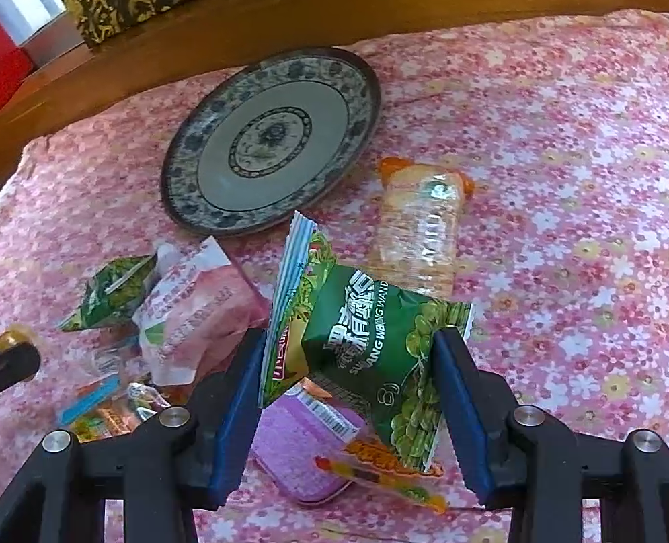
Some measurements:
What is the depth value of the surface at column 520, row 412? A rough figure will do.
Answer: Its depth is about 0.08 m.
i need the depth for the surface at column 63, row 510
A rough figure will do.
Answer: That's 0.05 m.
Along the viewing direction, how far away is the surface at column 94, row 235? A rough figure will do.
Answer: About 0.31 m from the camera.
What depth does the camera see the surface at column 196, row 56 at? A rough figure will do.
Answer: Somewhere near 0.32 m.
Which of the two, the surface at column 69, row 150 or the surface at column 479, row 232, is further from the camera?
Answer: My answer is the surface at column 69, row 150.
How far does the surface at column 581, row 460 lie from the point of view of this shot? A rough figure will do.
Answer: Depth: 0.07 m.
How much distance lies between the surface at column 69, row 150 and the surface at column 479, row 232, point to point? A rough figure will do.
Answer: ~0.46 m
